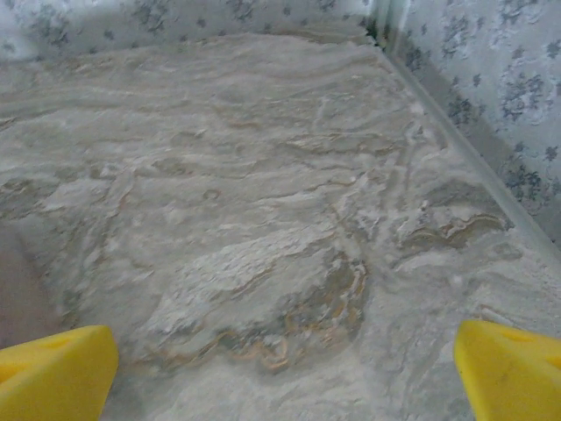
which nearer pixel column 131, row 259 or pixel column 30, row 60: pixel column 131, row 259
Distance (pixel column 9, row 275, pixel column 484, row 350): 11.9 in
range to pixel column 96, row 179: 12.0 in
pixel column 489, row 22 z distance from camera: 13.5 in
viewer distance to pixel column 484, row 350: 3.2 in
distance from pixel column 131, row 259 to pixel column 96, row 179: 3.8 in
